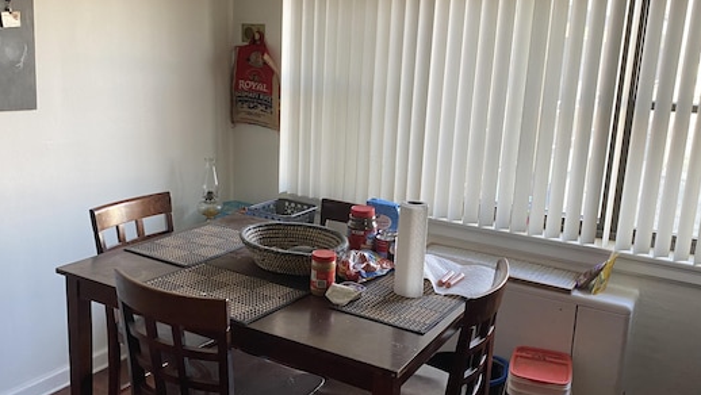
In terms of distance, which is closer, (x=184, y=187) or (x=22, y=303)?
(x=22, y=303)

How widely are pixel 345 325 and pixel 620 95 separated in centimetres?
165

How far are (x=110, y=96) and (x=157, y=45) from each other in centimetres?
36

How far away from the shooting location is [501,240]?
2904mm

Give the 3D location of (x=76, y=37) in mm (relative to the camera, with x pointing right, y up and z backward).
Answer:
(-1137, 666, -2665)

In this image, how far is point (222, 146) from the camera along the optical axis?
3.52 meters

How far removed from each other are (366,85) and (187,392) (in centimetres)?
187

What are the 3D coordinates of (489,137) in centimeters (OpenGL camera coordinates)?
(60, 26, -284)

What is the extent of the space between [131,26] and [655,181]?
2319 mm

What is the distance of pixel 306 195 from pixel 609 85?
1.56 metres

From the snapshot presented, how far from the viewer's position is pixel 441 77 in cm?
293

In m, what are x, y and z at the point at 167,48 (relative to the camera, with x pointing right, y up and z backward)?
(-0.88, 0.72, -3.09)

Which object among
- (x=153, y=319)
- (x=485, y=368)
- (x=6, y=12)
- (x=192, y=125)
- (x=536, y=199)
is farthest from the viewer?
(x=192, y=125)

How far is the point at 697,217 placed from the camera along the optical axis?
2.56 metres

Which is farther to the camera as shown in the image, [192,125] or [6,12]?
[192,125]

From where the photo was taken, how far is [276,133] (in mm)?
3387

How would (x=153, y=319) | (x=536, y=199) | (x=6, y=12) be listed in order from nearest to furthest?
(x=153, y=319)
(x=6, y=12)
(x=536, y=199)

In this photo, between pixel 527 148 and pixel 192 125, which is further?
pixel 192 125

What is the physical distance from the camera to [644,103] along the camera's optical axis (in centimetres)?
255

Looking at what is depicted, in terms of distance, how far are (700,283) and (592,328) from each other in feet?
1.48

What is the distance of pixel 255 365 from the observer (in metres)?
2.03

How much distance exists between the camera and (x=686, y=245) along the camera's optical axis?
2571 mm

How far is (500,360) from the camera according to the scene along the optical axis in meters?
2.74
